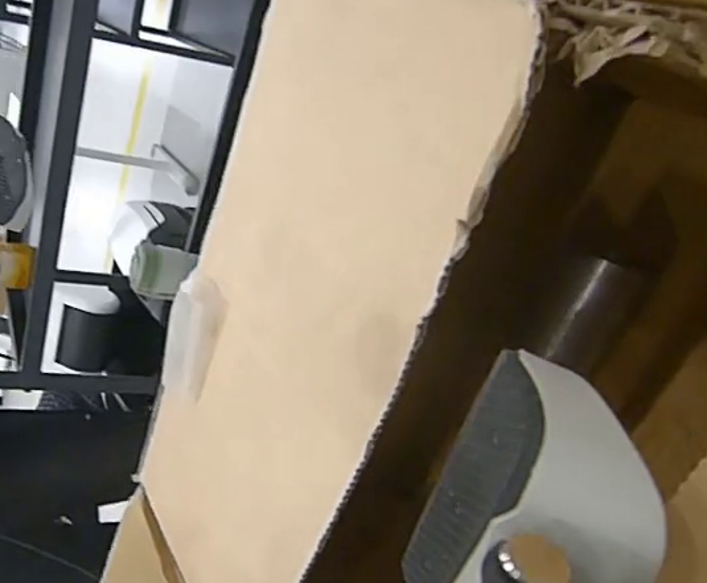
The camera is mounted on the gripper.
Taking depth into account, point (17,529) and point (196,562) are 80.1 cm apart.
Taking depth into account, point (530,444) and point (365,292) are 9.0 cm apart.
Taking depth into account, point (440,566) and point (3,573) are 99.1 cm apart.
